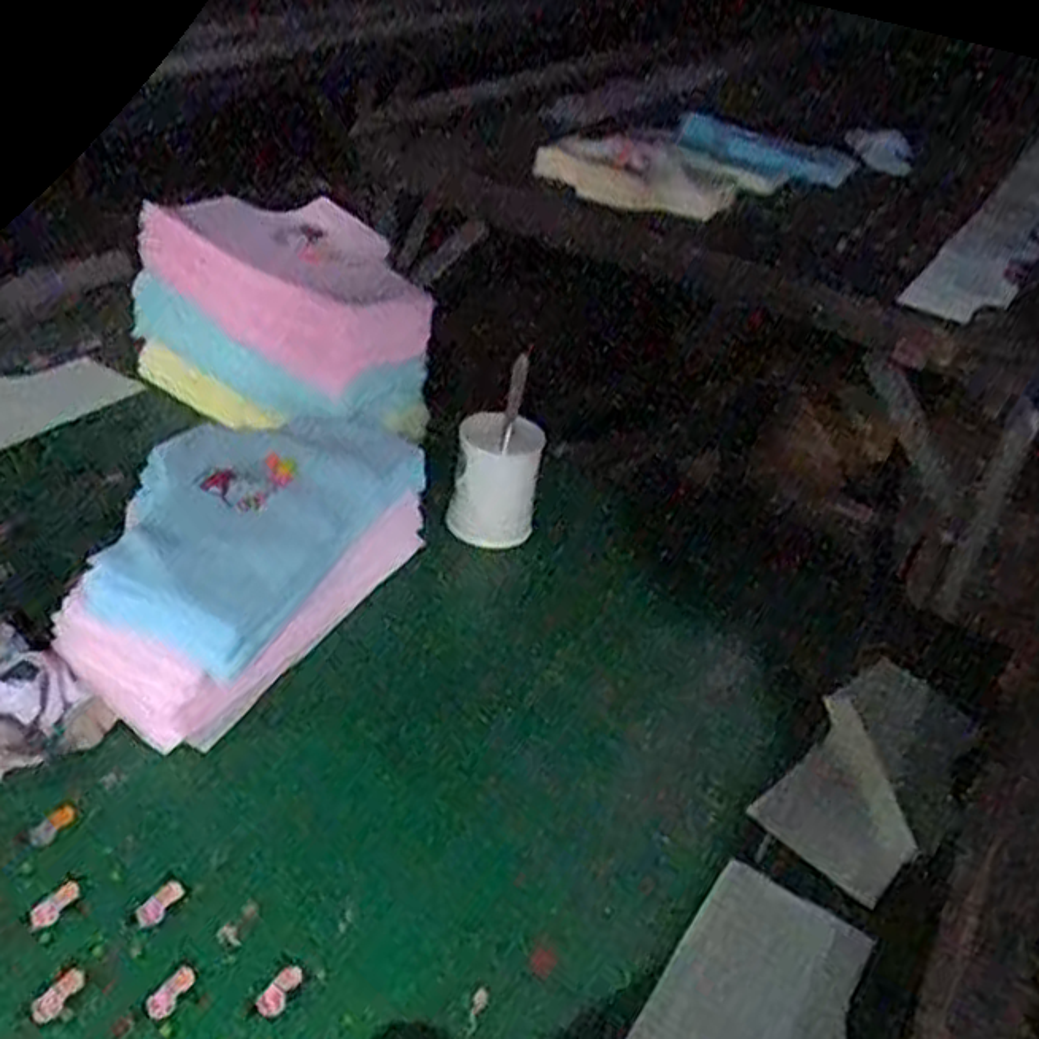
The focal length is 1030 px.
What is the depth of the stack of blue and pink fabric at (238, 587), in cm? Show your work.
Opposite edges: (104, 704), (393, 431)
Real size ≈ 33.6 cm
Apparent size = √((393 - 104)² + (704 - 431)²) = 398 px
Depth = focal length · real size / apparent size = 1030 · 33.6 / 398 = 87.0 cm
